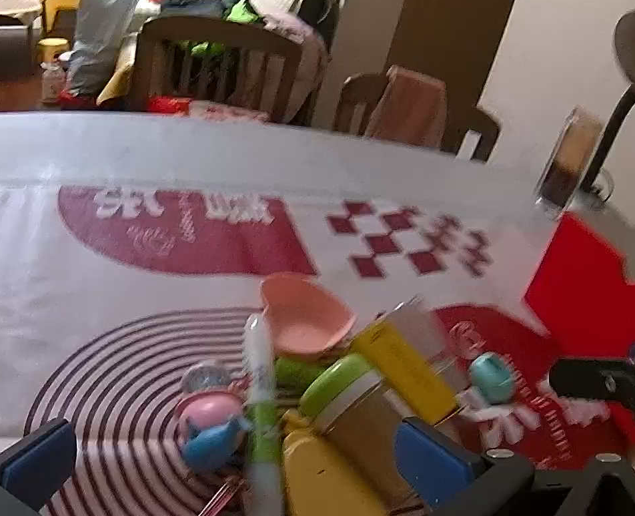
- Which is the more faraway one, the green-and-white marker at (263, 433) or the yellow box at (406, 370)? Format: JSON
- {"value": "yellow box"}
- When you look at this photo, can you tell me which of the two, the green-lidded jar at (353, 413) or the pink scoop at (306, 316), is positioned farther away from the camera that took it? Format: JSON
- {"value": "pink scoop"}
- Please determine how far apart the surface at (457, 426) and the teal toy at (493, 380) are. Give it in cm. Format: JSON
- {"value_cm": 5.7}
- Estimate the real-world distance between the green-lidded jar at (353, 413) and the pink scoop at (306, 316). Give it in cm. Format: JSON
- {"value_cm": 11.6}
- Straight-line distance, the surface at (378, 111) to the yellow box at (406, 370) in cm? Format: JSON
- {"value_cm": 95.0}
